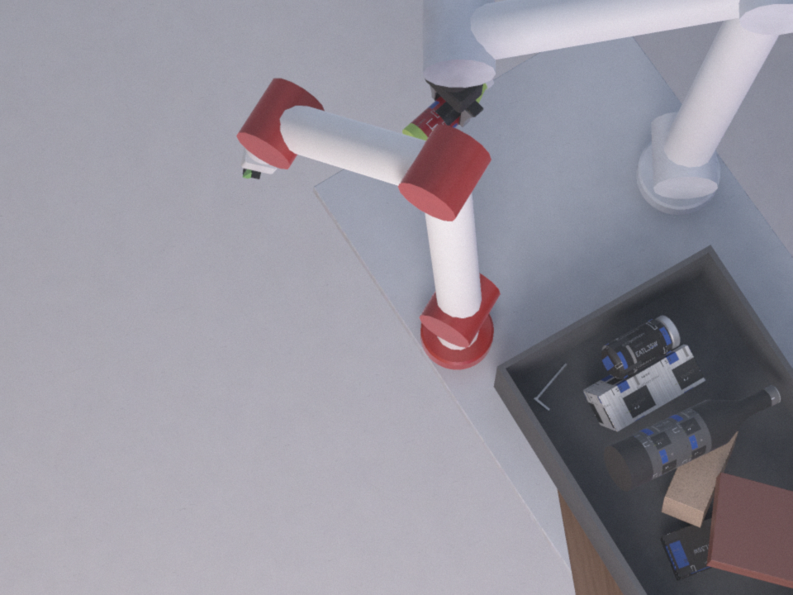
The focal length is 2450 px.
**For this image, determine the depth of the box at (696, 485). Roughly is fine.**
3.8 m.

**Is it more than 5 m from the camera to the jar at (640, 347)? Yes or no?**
No.

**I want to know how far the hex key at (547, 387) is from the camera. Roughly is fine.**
4.0 m.

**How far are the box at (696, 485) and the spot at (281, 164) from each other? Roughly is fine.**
0.9 m.

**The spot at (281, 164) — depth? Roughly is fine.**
3.5 m.

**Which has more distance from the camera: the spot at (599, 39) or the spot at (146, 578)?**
The spot at (146, 578).

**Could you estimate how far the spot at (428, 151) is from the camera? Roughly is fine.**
3.3 m.

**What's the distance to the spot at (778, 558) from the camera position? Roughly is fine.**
3.8 m.

